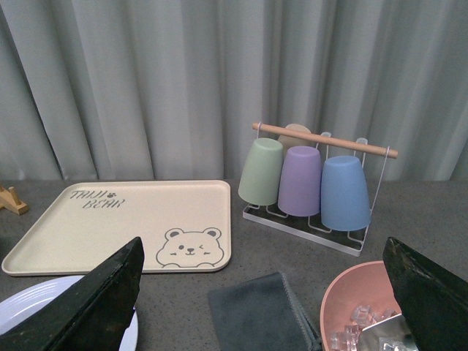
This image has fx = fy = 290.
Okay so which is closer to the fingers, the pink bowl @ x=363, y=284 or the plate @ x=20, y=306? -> the pink bowl
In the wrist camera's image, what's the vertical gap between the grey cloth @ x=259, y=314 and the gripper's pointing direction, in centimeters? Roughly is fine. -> down 29 centimetres
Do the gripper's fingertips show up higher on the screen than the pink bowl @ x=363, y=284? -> yes
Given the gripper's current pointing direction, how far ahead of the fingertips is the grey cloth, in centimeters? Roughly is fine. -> 17 centimetres
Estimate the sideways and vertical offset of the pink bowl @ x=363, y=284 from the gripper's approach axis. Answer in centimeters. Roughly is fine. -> right 15 centimetres and down 23 centimetres
